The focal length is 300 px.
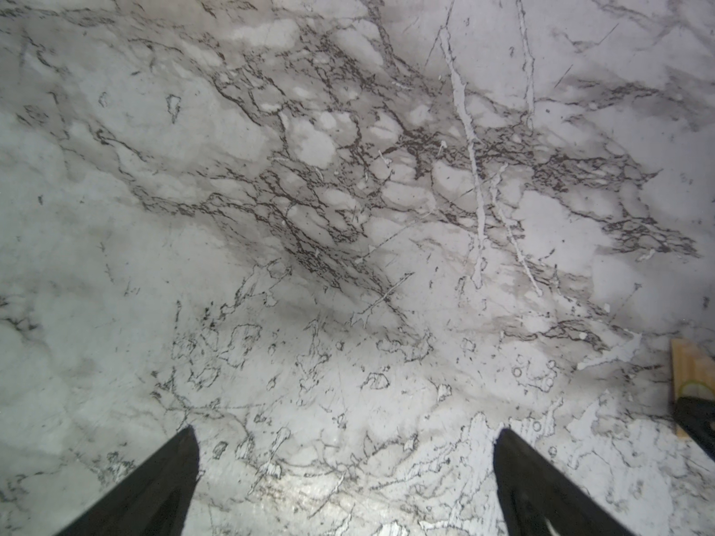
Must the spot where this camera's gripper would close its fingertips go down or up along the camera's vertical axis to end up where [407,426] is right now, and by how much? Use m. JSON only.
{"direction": "down", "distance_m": 0.030}

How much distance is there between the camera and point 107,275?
0.154m

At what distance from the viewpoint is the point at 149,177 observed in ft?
0.536

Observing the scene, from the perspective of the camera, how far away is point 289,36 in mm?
185

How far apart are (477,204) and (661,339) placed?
5.56 inches

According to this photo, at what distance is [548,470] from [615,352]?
0.548ft

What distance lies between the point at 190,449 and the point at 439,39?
24.2 centimetres

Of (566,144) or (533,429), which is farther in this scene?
(566,144)

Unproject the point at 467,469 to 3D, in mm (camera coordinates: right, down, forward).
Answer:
(61, 106, 169)

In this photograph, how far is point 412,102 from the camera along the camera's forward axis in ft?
0.626

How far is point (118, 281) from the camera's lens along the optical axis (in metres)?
0.155

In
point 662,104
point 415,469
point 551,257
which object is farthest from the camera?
point 662,104

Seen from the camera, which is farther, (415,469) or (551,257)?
(551,257)

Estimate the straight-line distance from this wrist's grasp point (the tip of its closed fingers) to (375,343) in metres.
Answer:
0.080

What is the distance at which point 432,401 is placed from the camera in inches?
6.73

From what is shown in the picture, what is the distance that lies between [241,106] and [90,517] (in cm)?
18.0

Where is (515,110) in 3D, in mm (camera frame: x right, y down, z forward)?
(101, -95, 200)

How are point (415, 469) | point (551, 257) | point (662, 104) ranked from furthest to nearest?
point (662, 104), point (551, 257), point (415, 469)

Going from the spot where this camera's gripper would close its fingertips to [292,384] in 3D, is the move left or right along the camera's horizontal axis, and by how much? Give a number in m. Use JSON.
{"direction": "left", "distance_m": 0.031}

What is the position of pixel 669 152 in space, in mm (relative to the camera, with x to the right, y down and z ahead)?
(209, -73, 213)

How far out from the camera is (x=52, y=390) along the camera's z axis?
0.144 metres

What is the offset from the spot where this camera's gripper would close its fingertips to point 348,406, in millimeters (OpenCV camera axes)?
(0, 19, 71)

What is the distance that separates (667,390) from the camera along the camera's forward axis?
0.631 feet

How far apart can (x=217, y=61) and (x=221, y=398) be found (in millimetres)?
181

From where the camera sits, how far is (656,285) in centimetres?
20.0

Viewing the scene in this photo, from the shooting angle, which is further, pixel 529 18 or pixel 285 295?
pixel 529 18

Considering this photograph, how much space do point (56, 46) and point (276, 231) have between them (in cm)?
15.8
